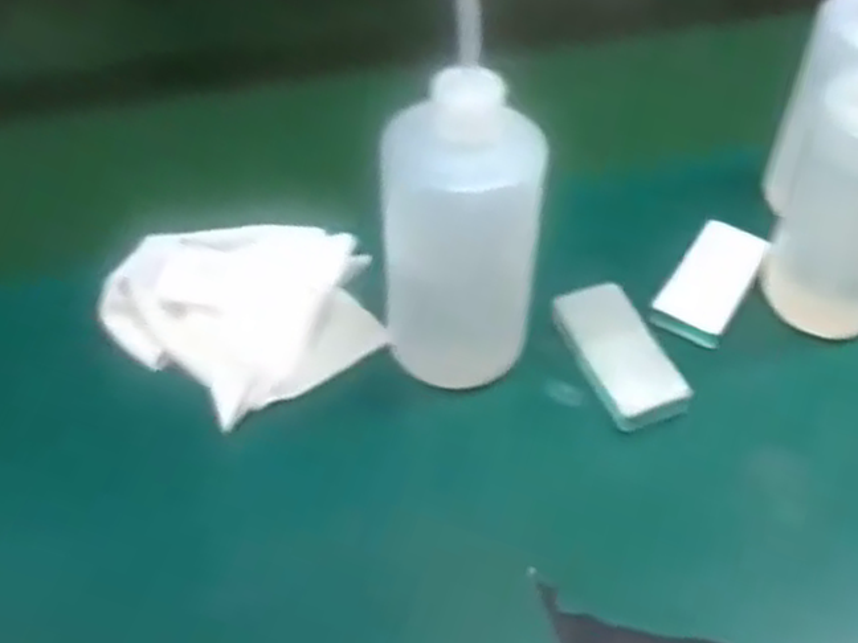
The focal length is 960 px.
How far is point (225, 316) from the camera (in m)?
0.52
